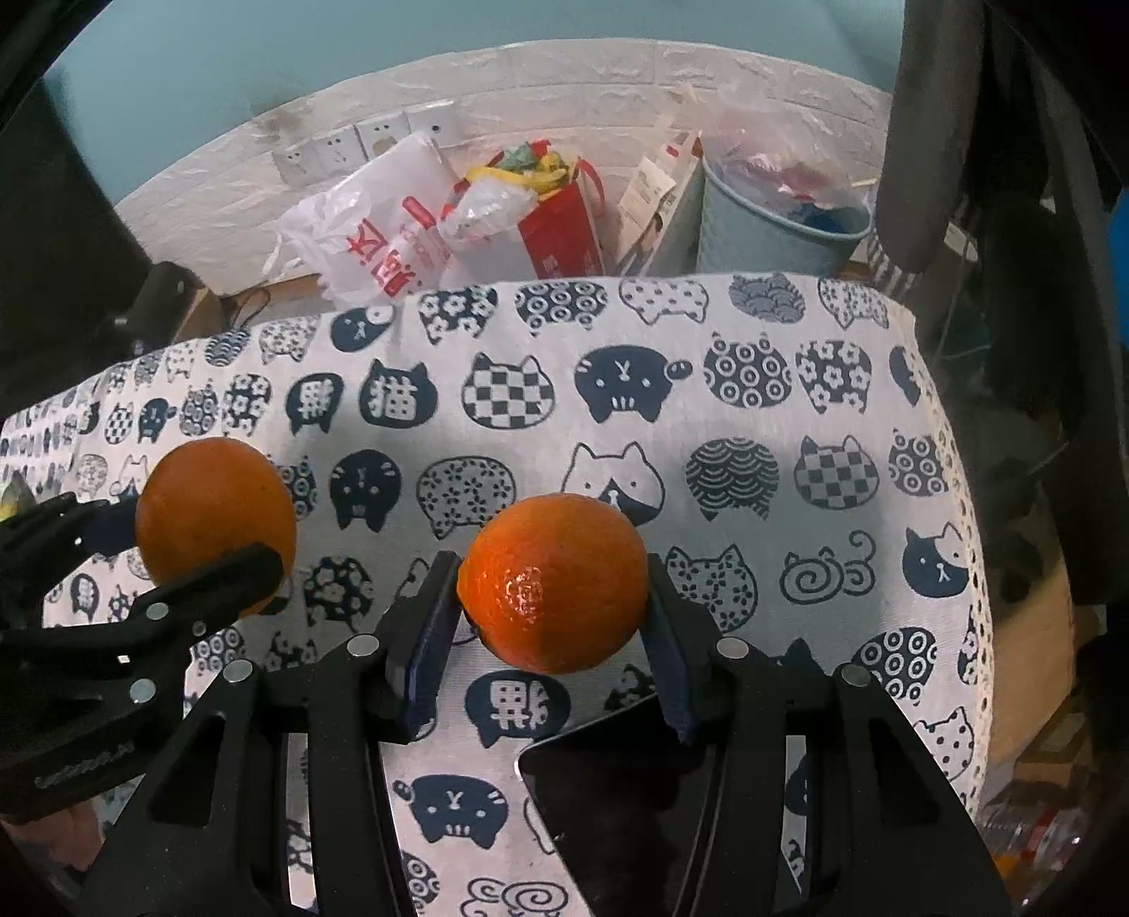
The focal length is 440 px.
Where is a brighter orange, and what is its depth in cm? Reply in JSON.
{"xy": [554, 587], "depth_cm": 8.8}
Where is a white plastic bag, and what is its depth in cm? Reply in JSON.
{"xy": [374, 243], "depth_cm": 53.5}
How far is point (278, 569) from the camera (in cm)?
11.8
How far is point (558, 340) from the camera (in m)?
0.186
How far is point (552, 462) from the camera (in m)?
0.180
